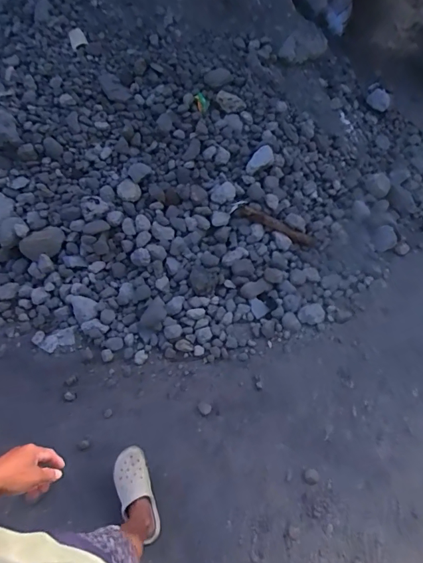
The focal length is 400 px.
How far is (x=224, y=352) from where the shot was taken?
161.9 cm

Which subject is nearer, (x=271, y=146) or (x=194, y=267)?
(x=194, y=267)

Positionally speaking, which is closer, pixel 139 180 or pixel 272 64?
pixel 139 180

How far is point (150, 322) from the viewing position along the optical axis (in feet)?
5.375

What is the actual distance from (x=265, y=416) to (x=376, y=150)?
5.468 feet

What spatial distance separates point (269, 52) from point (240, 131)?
526 mm

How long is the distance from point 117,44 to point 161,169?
0.708 m

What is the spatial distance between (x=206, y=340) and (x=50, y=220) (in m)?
0.859

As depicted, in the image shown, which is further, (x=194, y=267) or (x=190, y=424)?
(x=194, y=267)

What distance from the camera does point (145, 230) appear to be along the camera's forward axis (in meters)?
1.768

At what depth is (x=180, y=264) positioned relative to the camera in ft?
5.835

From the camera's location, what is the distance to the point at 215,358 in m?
1.609

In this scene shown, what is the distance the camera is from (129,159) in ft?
6.074

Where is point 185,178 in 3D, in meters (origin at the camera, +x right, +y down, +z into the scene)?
(-0.122, -0.482, 1.880)

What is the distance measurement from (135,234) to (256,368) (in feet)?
2.500

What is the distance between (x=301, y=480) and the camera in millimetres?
1338

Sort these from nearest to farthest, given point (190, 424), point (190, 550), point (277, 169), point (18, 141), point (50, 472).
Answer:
point (50, 472), point (190, 550), point (190, 424), point (18, 141), point (277, 169)

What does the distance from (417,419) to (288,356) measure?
48.6cm

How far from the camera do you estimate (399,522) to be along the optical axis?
1257mm

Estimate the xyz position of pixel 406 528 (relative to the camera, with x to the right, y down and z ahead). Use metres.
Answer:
(0.588, 0.747, 1.247)

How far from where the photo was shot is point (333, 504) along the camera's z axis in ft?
4.247

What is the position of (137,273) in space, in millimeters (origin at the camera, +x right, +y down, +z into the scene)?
(-319, -33, 1741)

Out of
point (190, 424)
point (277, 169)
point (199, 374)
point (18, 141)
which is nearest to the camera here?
point (190, 424)
